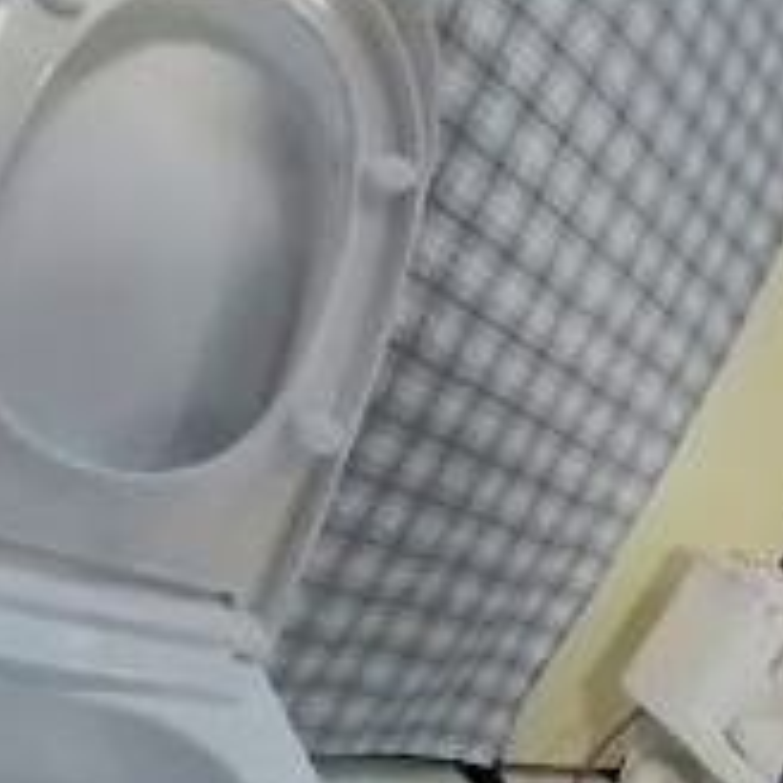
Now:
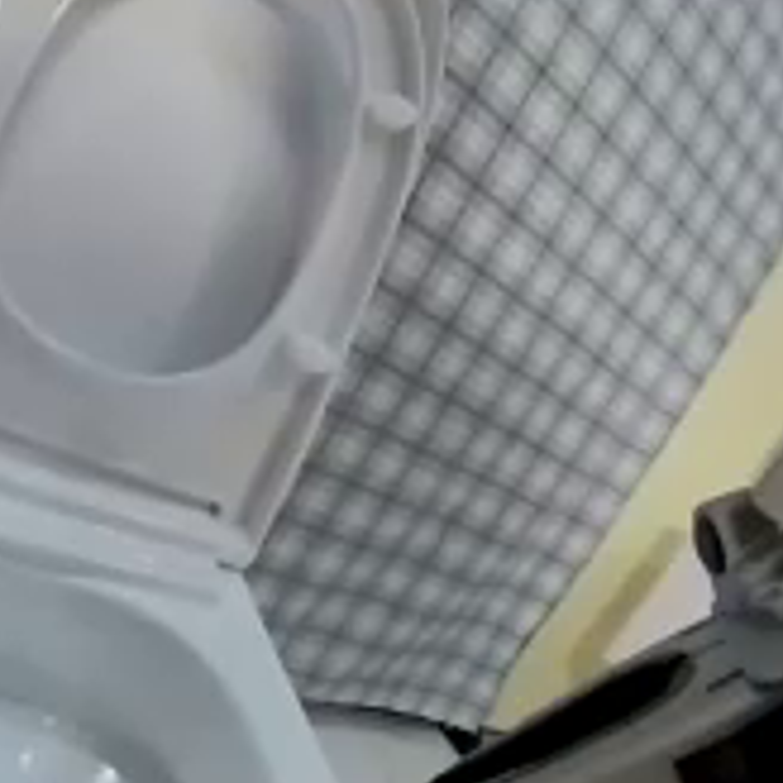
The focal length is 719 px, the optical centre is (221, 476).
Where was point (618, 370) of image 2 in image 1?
[617, 398]
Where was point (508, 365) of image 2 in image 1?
[508, 405]
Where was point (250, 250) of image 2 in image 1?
[249, 326]
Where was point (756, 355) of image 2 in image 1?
[749, 367]
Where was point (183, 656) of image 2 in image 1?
[204, 761]
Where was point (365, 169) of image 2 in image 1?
[364, 236]
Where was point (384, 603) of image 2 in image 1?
[395, 652]
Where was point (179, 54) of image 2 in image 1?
[164, 126]
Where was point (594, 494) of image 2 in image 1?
[599, 523]
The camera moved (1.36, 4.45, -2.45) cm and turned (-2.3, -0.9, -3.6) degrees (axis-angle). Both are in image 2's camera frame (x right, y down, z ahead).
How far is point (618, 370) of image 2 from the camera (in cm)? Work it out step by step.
Same point in image 1: (617, 398)
Lens distortion: too large to triangulate
Depth by eye: about 102.9 cm
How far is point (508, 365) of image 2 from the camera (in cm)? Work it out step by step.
Same point in image 1: (508, 405)
Lens distortion: too large to triangulate
Depth by eye: about 95.4 cm
